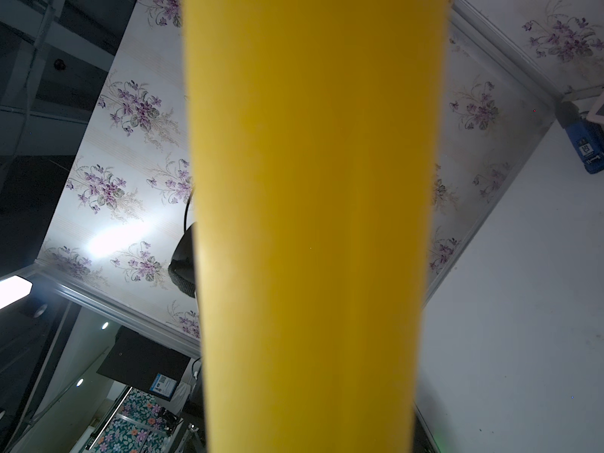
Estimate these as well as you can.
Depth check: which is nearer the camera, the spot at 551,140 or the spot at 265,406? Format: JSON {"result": "spot at 265,406"}
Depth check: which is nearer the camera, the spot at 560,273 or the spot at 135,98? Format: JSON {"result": "spot at 560,273"}
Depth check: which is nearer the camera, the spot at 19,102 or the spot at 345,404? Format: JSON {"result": "spot at 345,404"}
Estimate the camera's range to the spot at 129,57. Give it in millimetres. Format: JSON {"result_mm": 575}
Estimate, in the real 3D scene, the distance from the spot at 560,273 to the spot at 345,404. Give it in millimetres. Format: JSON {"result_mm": 558}
